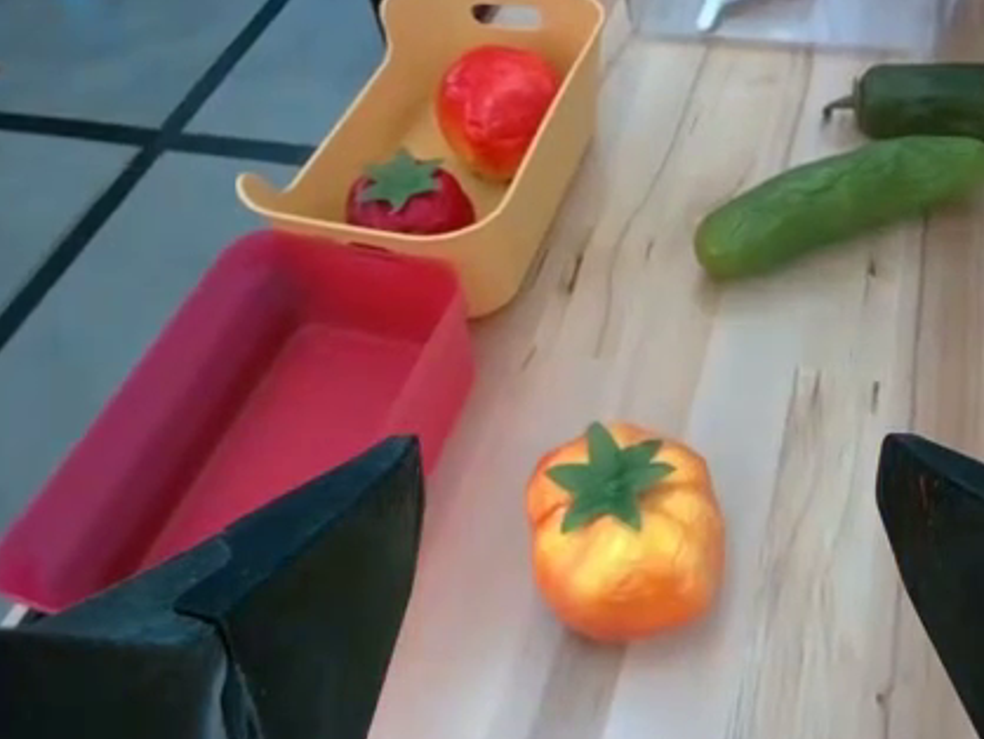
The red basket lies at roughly 40.1 centimeters from the camera.
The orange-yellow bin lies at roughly 47.6 centimeters from the camera.
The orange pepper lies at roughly 26.6 centimeters from the camera.
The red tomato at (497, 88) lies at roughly 42.4 centimeters from the camera.
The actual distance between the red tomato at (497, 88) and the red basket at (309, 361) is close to 18.1 centimeters.
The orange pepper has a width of 6.9 centimeters.
